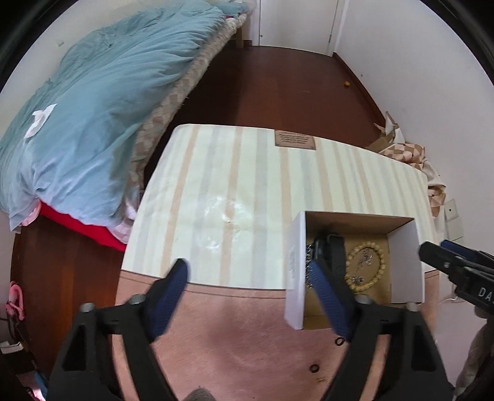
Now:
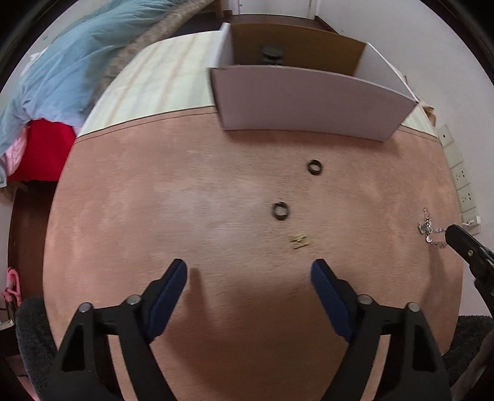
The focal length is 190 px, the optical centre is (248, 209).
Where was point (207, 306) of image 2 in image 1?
out of view
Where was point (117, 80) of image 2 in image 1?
[153, 194]
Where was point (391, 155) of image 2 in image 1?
hidden
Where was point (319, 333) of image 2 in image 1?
out of view
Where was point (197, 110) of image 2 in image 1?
[262, 292]
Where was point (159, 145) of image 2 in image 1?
[233, 323]
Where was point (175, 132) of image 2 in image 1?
[246, 314]
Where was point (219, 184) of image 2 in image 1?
[281, 356]
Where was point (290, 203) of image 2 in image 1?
[320, 363]
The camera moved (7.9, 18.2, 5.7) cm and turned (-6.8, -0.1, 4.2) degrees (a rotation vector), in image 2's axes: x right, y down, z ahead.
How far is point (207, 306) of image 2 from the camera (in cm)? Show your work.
Same point in image 1: out of view, so can't triangulate
Depth ≈ 12.3 cm
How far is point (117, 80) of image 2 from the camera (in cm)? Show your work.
Same point in image 1: (153, 194)
Lens distortion: too large to triangulate
Depth ≈ 21.5 cm
